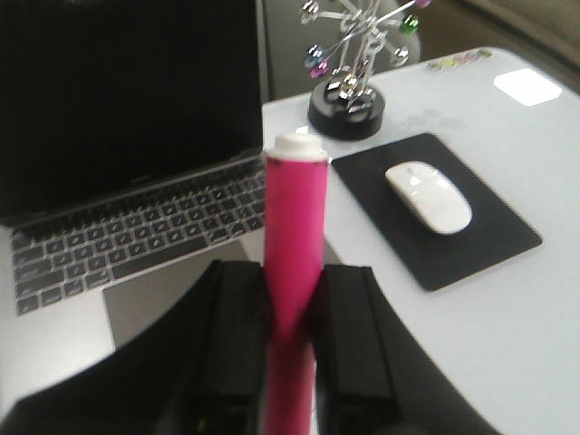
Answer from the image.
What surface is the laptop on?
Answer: A white tabletop
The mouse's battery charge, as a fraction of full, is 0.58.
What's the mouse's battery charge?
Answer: The mouse's battery charge is 0.58 of full.
Which is further off, the pink-magenta marker @ (294,264) or the point at (160,146)?
Answer: The point at (160,146) is further away.
What's the depth of the point at (420,85) in this frame?
Answer: It's 27.9 inches away.
I'd like to know how much farther the point at (294,69) is than the point at (365,376) from where the camera is.
Answer: It's 29.4 inches farther away.
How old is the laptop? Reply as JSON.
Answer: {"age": null, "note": "can't tell from the photo"}
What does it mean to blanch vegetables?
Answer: Boil briefly, then chill in ice water
Would you say the point at (429,273) lies more than 30 inches from where the camera is?
Answer: No
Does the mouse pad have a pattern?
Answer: No, it looks plain black.
